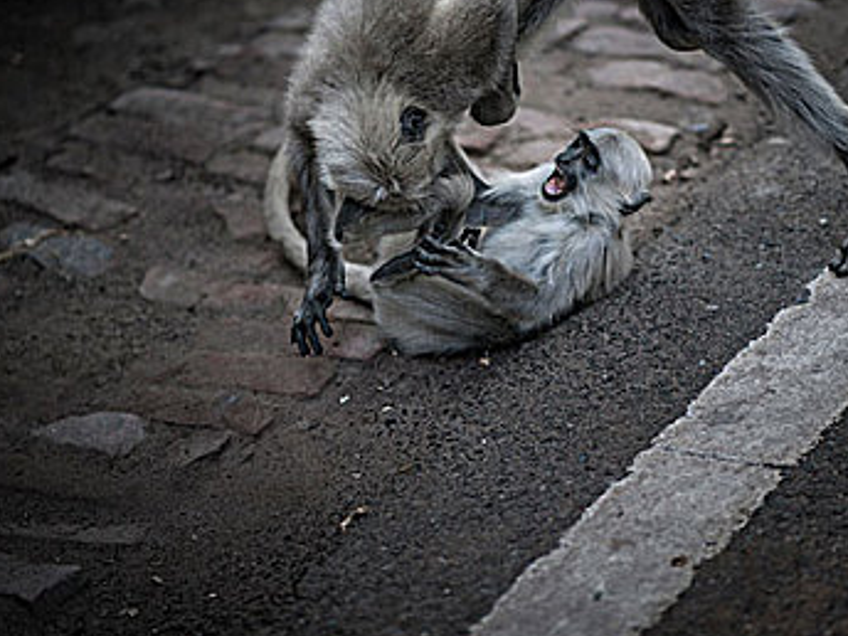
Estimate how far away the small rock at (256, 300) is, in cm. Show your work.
Opposite edges: (201, 299), (300, 300)
Real span ≈ 32.6 cm
Span in the image = sqrt((300 - 201)^2 + (300 - 299)^2) = 99 px
Focal length ≈ 1450 px
Depth = focal length * real span / span in the image = 1450 * 32.6 / 99 = 477.5 cm
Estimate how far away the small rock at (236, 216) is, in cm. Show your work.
Opposite edges: (213, 210), (262, 210)
Real span ≈ 17.6 cm
Span in the image = 262 - 213 = 49 px
Depth = focal length * real span / span in the image = 1450 * 17.6 / 49 = 520.8 cm
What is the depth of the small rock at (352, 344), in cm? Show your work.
Opposite edges: (327, 348), (384, 348)
Real span ≈ 17.5 cm
Span in the image = 384 - 327 = 57 px
Depth = focal length * real span / span in the image = 1450 * 17.5 / 57 = 445.2 cm
